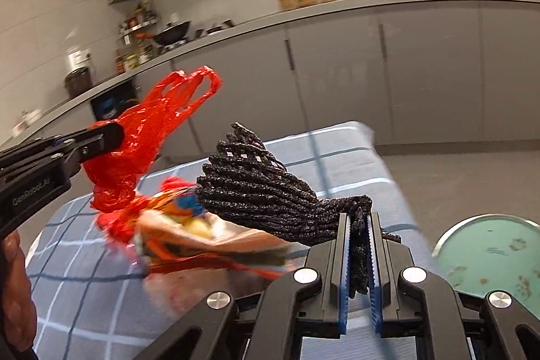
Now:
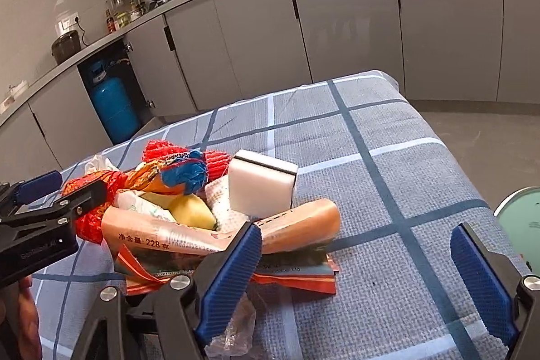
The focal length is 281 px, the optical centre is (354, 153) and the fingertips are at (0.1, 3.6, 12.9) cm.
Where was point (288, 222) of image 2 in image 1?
[253, 232]
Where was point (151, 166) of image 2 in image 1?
[168, 194]
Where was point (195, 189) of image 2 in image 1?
[200, 214]
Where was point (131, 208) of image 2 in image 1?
[153, 220]
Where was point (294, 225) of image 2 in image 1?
[256, 234]
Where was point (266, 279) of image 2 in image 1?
[241, 267]
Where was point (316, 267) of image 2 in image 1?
[278, 266]
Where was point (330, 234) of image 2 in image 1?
[282, 243]
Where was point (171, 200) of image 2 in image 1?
[183, 218]
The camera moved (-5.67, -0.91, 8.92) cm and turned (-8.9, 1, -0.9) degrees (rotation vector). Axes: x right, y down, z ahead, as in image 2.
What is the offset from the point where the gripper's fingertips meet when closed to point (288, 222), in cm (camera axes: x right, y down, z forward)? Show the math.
In image 1: (253, 232)
Lens distortion: too large to triangulate
Depth ~ 16.6 cm
Right of the camera ~ -4.1 cm
Down from the camera ~ 4.3 cm
From the fingertips = (right, down, depth) - fingertips = (-4.1, 4.3, 16.6) - (0.1, 3.6, 12.9) = (-4.2, 0.7, 3.7) cm
Between the fingers? no
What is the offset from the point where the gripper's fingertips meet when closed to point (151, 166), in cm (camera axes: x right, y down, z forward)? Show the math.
In image 1: (168, 194)
Lens distortion: too large to triangulate
Depth ~ 20.2 cm
Right of the camera ~ -18.1 cm
Down from the camera ~ 1.2 cm
From the fingertips = (right, down, depth) - fingertips = (-18.1, 1.2, 20.2) - (0.1, 3.6, 12.9) = (-18.2, -2.4, 7.3) cm
Between the fingers? no
